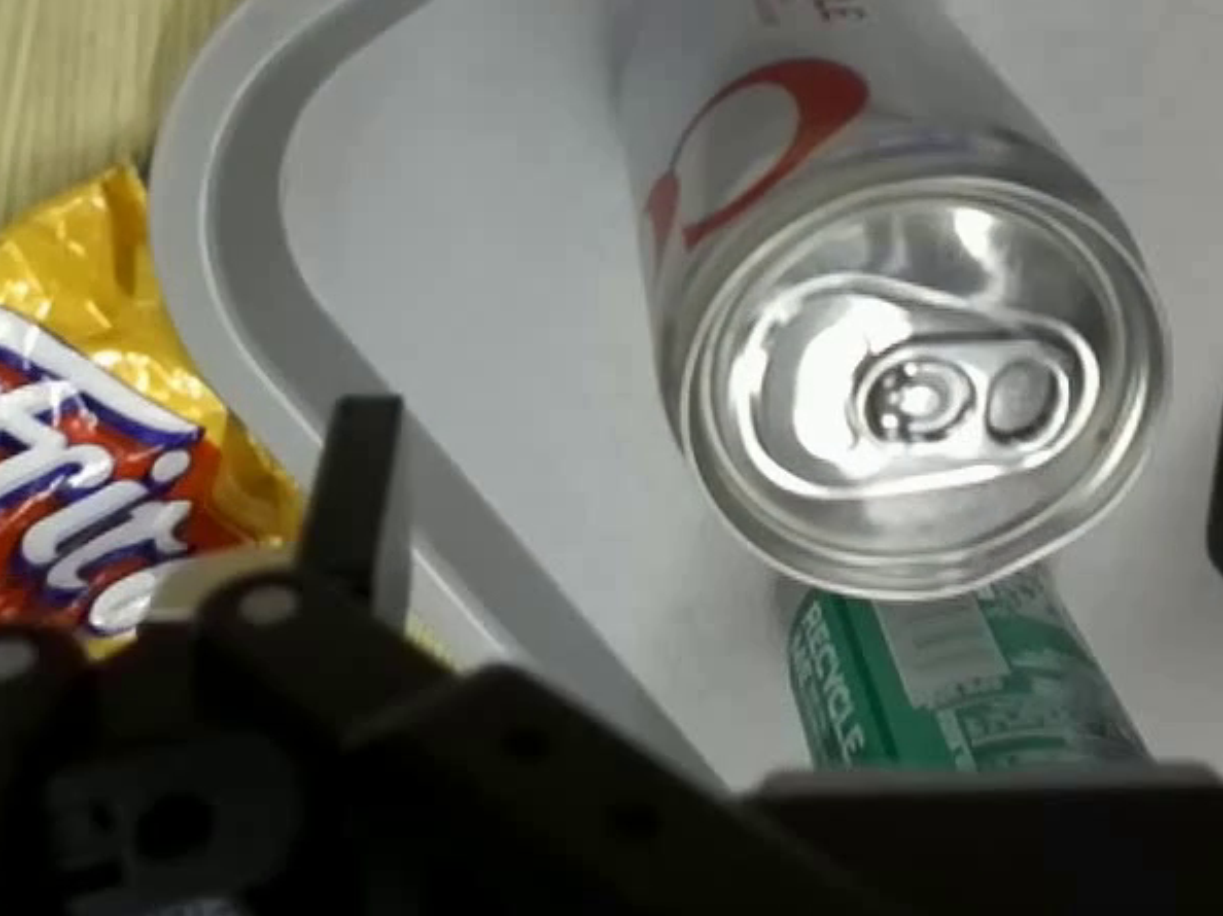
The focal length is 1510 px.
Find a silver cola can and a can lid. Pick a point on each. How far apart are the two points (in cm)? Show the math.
Silver cola can: pixel (896, 280), depth ≈ 16.0 cm
Can lid: pixel (923, 379), depth ≈ 16.3 cm
Difference across the image ≈ 1.1 cm
Depth difference = 16.3 − 16.0 = 0.3 cm
Total distance = √(difference across the image² + depth difference²) = √(1.1² + 0.3²) = 1.1 cm
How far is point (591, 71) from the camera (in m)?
0.265
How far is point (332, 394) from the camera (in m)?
0.283
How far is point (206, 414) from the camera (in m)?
0.276
